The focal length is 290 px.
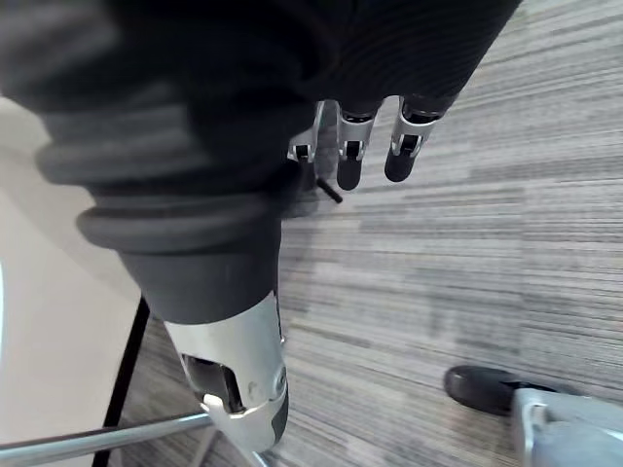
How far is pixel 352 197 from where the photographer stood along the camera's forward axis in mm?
739

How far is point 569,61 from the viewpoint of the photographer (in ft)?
1.84

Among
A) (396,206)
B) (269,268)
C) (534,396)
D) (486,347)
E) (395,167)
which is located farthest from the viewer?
(396,206)

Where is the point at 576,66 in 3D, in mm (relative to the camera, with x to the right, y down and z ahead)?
(523, -338, 553)

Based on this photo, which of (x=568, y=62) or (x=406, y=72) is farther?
(x=568, y=62)

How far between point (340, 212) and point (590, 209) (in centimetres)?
46.6

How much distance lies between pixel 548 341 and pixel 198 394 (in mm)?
583

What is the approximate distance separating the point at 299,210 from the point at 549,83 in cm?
60.0

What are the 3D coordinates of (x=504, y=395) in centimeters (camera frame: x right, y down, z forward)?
(30.8, 23.3, 44.9)

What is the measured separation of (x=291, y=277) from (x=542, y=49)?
738 millimetres

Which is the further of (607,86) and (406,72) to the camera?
(607,86)

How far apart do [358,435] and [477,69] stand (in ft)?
2.69

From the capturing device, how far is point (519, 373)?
477mm

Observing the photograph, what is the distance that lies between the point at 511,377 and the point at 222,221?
58.9cm

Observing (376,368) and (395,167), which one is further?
(376,368)

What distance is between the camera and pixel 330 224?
0.76 metres

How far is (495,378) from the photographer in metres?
0.47

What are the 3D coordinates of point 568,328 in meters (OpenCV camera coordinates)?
(0.418, 0.134, 0.461)

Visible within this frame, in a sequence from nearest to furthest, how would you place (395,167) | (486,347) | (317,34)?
(317,34)
(395,167)
(486,347)

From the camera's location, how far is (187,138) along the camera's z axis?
0.04 metres

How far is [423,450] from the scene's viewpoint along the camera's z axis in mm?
515

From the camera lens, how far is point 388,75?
62mm

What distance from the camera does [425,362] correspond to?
0.55 meters
